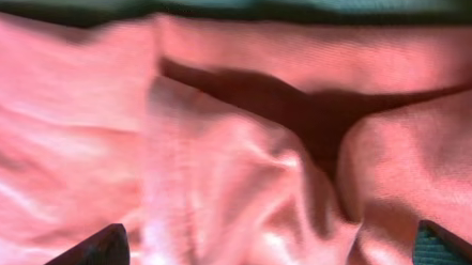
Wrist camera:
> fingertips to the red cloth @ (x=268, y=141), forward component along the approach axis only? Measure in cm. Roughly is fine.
3 centimetres
